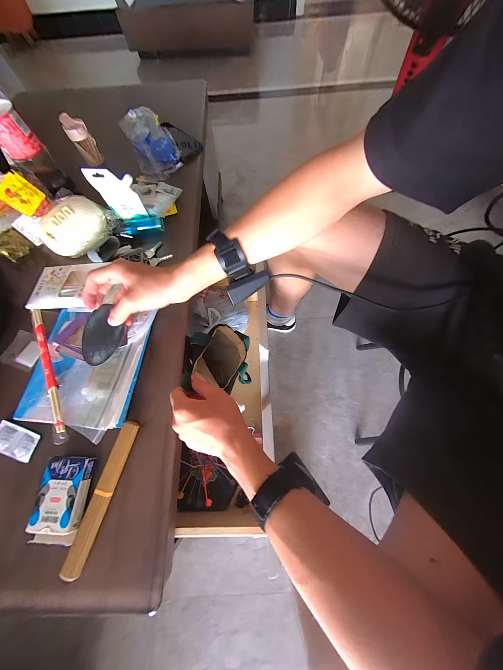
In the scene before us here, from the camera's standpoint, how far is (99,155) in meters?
0.60

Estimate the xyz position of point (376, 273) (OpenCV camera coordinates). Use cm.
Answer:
(20.3, -10.1, 36.0)

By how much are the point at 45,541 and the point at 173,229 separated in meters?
0.57

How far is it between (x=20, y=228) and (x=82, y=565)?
0.61 m

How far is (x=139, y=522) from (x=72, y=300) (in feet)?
1.28

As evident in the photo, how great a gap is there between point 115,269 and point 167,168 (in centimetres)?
42.6

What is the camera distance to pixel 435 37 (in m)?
0.41

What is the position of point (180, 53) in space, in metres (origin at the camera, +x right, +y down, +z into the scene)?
(-0.502, -1.981, 1.564)

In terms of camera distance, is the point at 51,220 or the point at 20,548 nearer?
the point at 20,548

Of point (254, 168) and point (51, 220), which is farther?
point (254, 168)

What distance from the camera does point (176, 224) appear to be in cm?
52.3

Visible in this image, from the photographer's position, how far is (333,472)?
0.69 m

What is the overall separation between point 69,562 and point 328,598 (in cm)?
32.2

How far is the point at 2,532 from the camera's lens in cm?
30.7

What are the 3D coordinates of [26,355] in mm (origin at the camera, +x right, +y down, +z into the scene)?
(-409, 37, 403)

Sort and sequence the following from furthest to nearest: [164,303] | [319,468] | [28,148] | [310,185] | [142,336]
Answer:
1. [319,468]
2. [28,148]
3. [142,336]
4. [164,303]
5. [310,185]

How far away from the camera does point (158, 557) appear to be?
29.8cm

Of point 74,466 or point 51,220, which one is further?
point 51,220

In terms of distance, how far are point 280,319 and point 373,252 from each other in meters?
0.43

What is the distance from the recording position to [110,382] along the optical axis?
1.222 ft

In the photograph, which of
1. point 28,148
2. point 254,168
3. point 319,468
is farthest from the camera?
point 254,168

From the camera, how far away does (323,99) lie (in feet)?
4.61

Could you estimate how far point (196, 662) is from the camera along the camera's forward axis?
543 millimetres
